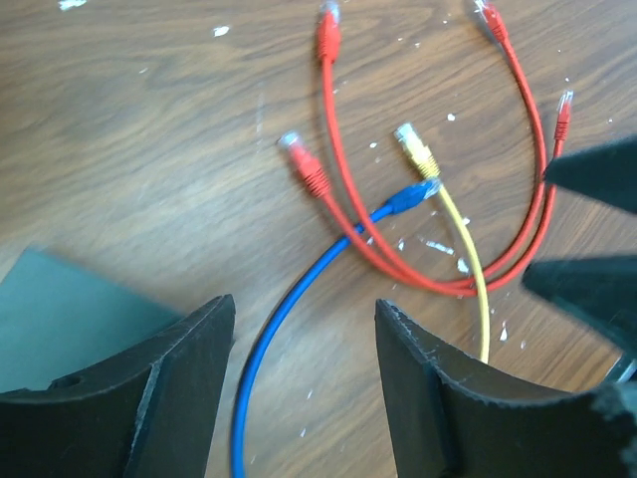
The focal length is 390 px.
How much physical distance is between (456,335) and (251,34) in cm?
25.1

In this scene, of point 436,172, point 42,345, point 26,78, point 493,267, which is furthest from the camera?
point 493,267

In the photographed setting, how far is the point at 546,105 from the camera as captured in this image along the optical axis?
0.37m

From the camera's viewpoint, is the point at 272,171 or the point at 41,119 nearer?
the point at 41,119

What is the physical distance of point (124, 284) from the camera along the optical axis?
7.75 inches

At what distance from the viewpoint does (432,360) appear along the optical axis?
3.39 inches

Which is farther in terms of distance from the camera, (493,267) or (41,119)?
(493,267)

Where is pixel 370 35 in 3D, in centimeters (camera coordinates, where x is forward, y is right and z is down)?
(28.0, 3.3, -15.0)

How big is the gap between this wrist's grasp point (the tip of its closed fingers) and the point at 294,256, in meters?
0.09

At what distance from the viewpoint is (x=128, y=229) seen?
0.656ft

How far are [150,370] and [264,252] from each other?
153 millimetres

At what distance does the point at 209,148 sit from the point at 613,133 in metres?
0.43

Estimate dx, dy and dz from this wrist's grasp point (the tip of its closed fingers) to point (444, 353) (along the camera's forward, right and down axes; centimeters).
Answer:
(-5.7, 3.6, 0.2)

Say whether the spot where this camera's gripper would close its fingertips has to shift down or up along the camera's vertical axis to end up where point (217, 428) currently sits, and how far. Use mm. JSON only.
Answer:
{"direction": "down", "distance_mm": 77}

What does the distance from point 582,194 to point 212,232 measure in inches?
7.91

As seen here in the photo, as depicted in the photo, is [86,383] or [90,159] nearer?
[86,383]

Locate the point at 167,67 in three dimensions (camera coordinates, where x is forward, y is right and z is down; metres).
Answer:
(0.216, -0.088, -0.098)

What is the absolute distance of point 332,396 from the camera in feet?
0.79

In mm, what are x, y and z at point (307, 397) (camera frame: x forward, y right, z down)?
(234, -11, 94)

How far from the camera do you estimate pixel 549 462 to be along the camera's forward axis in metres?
0.04

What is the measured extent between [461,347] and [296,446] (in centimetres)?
14.2

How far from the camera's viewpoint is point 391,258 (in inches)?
9.98

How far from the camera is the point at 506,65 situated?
34.4cm

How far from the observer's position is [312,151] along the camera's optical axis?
25.0 centimetres

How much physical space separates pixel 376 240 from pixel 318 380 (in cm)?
9.5

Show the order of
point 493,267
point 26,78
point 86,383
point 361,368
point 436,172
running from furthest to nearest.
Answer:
point 493,267, point 436,172, point 361,368, point 26,78, point 86,383

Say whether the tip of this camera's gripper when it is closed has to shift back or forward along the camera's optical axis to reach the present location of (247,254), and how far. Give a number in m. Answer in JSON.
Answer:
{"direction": "forward", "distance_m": 0.078}
